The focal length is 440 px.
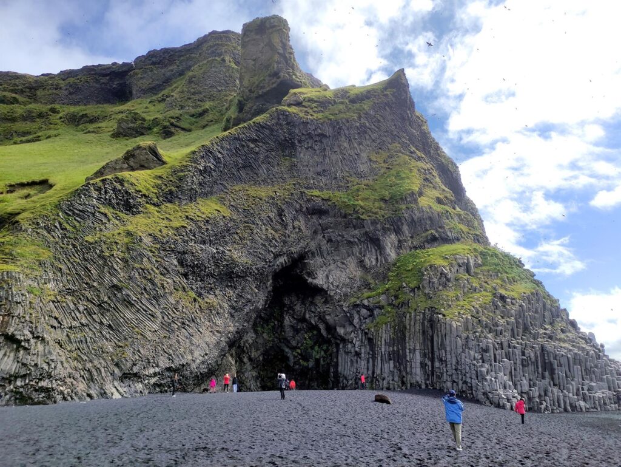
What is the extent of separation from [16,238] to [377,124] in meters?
45.3

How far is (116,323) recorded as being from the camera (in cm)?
2925

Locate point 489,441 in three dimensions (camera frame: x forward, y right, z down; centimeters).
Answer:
(1659, 672, 780)

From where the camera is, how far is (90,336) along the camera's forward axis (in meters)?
27.6

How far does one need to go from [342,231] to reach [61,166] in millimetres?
35668

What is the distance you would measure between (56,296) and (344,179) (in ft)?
115

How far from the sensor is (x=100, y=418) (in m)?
18.0

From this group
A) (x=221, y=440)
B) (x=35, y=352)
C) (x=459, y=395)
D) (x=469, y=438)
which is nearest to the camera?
(x=221, y=440)

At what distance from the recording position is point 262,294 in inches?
1620

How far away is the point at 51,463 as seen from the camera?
1109cm

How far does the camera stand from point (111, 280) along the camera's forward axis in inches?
1208

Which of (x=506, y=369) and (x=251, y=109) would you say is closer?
(x=506, y=369)

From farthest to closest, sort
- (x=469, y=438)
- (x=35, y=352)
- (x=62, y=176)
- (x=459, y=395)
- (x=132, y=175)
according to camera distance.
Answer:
(x=62, y=176) > (x=132, y=175) > (x=459, y=395) > (x=35, y=352) > (x=469, y=438)

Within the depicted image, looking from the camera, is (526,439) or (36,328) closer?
(526,439)

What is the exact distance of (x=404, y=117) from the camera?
64188mm

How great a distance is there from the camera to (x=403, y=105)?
64562 millimetres

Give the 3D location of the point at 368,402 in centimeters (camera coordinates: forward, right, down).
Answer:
(2605, 342, 996)

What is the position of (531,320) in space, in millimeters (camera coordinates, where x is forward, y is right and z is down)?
(36438, 18263, 7165)

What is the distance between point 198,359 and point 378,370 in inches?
588

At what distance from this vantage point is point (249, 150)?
163 ft

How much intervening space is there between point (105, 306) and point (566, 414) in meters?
31.4

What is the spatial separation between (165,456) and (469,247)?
38.6 m

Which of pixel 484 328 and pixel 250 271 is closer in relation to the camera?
pixel 484 328
